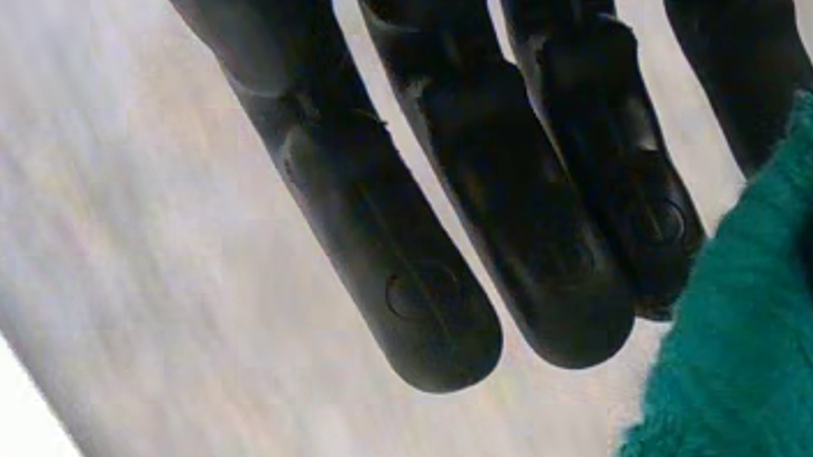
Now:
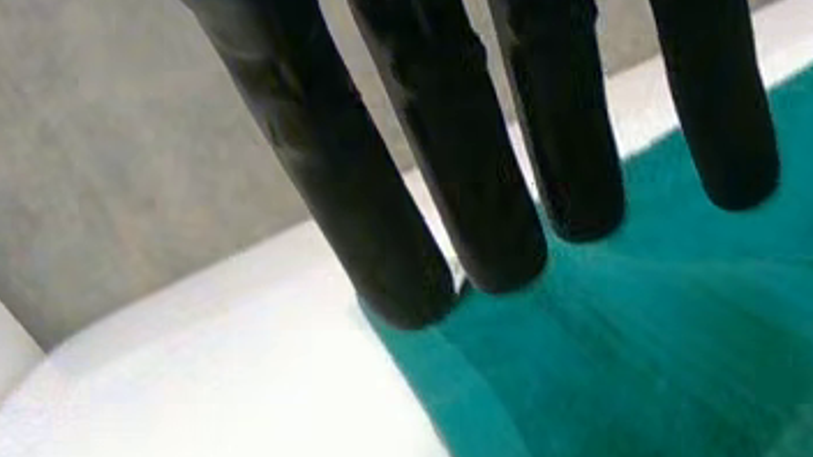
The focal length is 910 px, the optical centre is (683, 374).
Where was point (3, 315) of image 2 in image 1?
out of view
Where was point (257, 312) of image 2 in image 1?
out of view
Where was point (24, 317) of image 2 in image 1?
out of view
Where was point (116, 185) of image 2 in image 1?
out of view
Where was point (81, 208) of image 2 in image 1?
out of view
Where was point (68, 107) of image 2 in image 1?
out of view
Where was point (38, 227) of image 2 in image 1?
out of view
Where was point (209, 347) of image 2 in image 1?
out of view
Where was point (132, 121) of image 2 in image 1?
out of view
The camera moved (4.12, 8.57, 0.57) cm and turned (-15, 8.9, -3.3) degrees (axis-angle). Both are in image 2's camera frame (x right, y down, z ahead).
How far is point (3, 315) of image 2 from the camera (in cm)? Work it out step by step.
Match in image 1: out of view, so can't triangulate
Estimated depth ~ 60.7 cm
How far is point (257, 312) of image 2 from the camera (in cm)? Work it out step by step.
Match in image 1: out of view, so can't triangulate
Estimated depth ~ 50.7 cm
